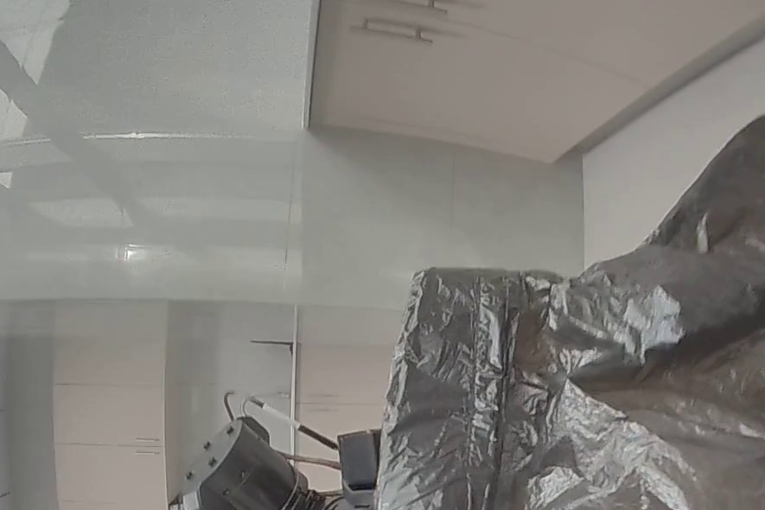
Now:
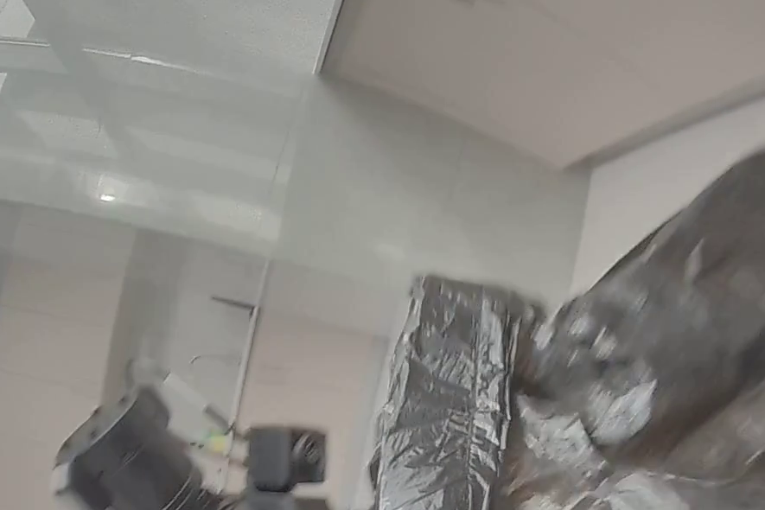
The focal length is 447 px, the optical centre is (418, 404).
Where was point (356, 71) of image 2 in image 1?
[340, 118]
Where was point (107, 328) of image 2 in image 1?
[159, 386]
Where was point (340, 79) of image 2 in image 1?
[327, 129]
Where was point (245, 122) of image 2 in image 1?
[250, 185]
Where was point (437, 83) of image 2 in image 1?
[417, 111]
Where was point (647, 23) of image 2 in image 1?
[595, 18]
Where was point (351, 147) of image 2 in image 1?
[351, 187]
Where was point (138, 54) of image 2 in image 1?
[140, 142]
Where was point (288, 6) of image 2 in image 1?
[265, 68]
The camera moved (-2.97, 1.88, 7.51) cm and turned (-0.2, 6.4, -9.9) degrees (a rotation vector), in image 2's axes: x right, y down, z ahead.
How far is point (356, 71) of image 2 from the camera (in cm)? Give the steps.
Same point in image 1: (340, 118)
Lens distortion: too large to triangulate
Estimated depth ≈ 84.0 cm
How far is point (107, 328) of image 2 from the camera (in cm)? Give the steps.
Same point in image 1: (159, 386)
Lens distortion: too large to triangulate
Estimated depth ≈ 201.8 cm
